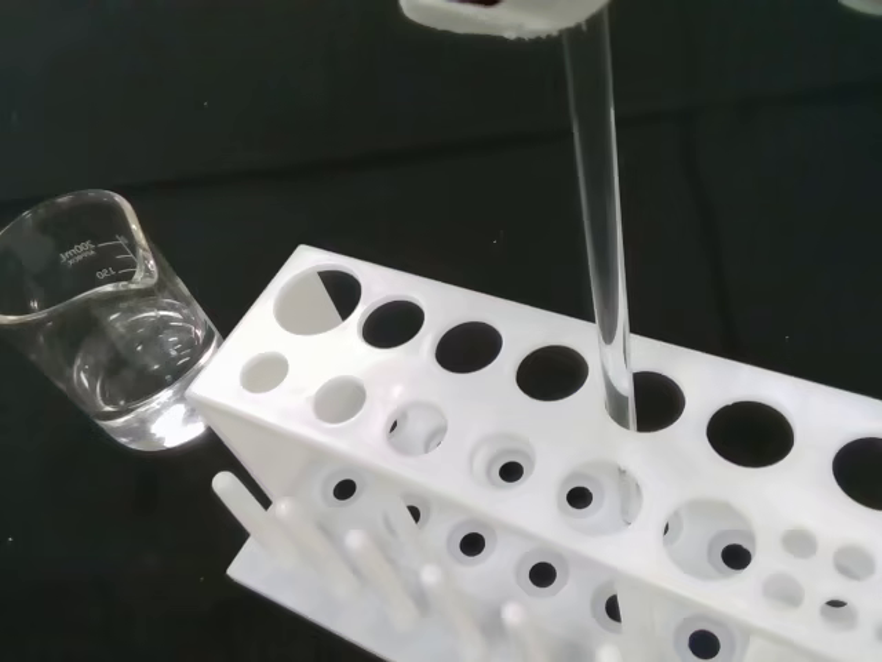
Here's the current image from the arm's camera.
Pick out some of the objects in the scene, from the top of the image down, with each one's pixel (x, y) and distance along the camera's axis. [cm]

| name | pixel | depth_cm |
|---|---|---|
| glass beaker | [84, 294] | 30.1 |
| white test tube rack | [445, 473] | 23.7 |

